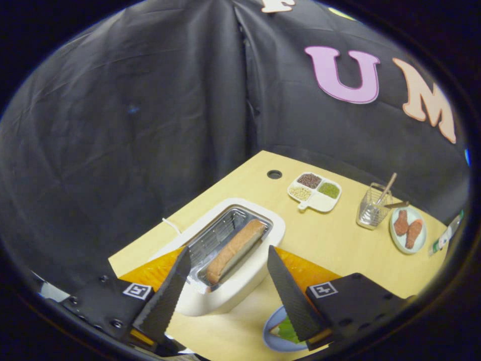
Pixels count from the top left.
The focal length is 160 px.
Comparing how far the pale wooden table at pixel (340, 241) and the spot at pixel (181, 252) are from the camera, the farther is the pale wooden table at pixel (340, 241).
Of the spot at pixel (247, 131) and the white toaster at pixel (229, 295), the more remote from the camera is the spot at pixel (247, 131).
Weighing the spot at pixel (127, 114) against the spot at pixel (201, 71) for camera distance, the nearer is the spot at pixel (127, 114).
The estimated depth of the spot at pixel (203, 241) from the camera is 213 mm.
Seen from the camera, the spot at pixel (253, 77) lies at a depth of 705 mm.
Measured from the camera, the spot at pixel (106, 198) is 457 mm away.
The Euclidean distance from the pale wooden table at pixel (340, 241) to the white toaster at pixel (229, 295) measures 339 mm.
